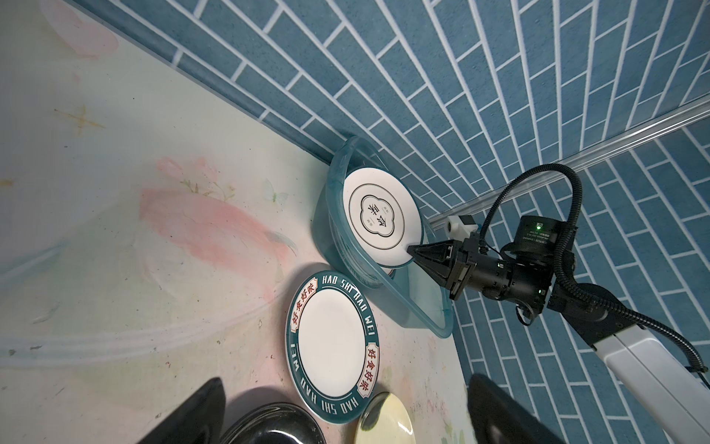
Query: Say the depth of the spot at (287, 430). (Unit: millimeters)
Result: The distance between the lens and the spot at (287, 430) is 247 millimeters.
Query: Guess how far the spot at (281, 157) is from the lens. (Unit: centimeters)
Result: The camera is separated from the spot at (281, 157) by 39.7 centimeters.
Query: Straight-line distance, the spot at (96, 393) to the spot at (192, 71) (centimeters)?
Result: The real-world distance between the spot at (96, 393) and the spot at (192, 71) is approximately 35.1 centimeters.
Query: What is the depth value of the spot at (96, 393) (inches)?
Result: The spot at (96, 393) lies at roughly 6.8 inches from the camera.
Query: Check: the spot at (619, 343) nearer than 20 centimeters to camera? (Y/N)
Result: N
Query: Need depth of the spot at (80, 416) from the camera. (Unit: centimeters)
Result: The camera sees the spot at (80, 416) at a depth of 16.4 centimeters.
